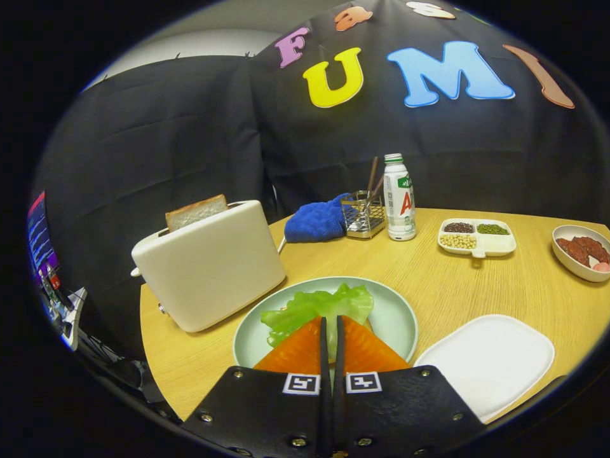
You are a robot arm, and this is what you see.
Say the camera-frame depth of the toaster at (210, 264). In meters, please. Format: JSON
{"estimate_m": 0.264}
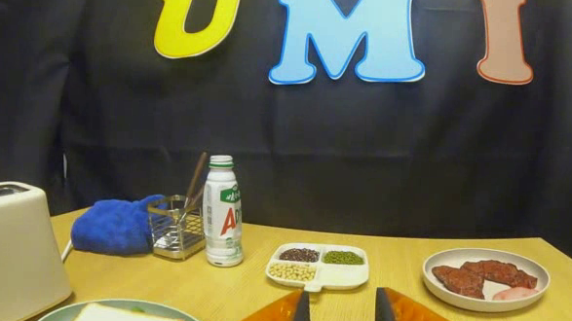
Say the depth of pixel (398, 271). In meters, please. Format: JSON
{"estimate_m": 0.466}
